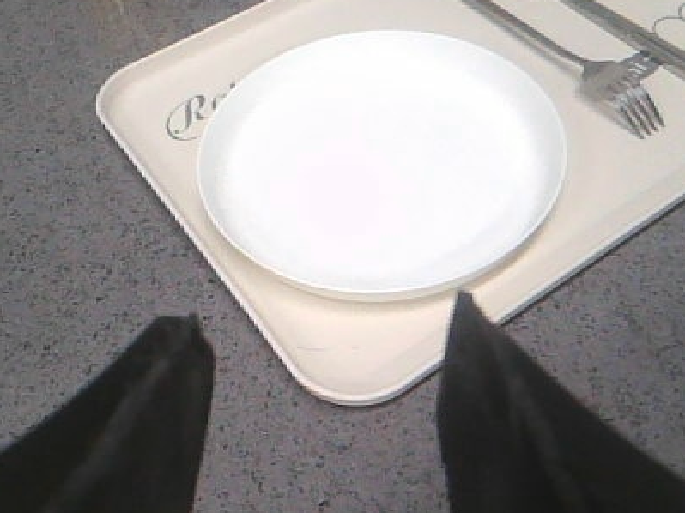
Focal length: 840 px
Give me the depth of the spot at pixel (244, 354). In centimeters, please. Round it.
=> 37
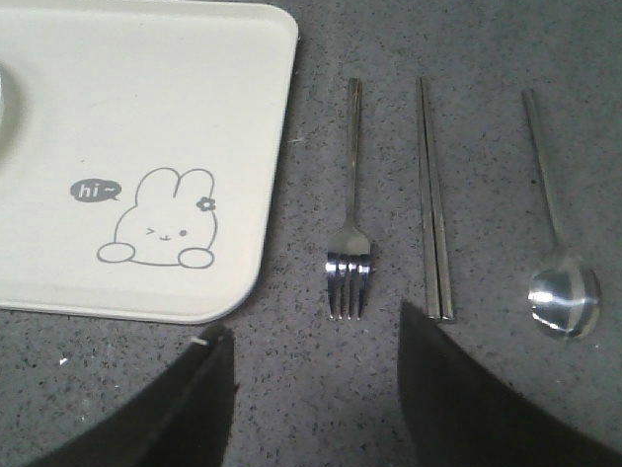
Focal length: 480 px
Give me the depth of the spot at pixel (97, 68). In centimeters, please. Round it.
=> 36
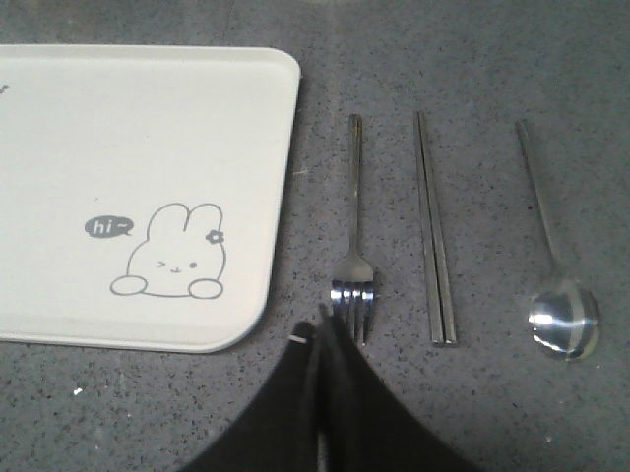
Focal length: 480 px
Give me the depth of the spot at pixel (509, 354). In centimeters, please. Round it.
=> 26
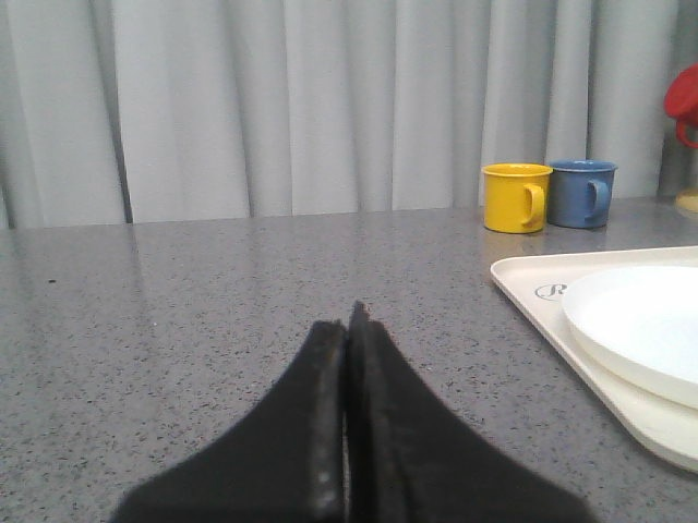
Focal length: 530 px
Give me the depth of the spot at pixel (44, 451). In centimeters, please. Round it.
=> 27
